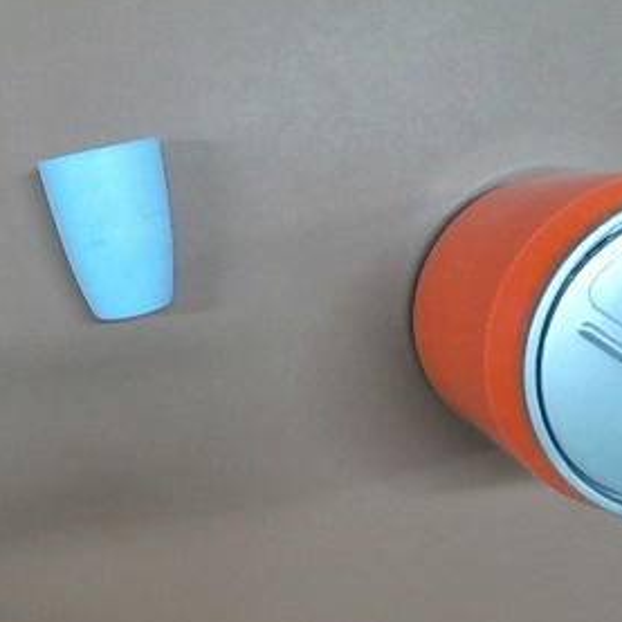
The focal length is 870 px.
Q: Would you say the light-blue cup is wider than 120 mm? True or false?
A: false
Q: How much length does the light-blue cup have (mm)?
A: 109
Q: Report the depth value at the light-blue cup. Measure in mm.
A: 528
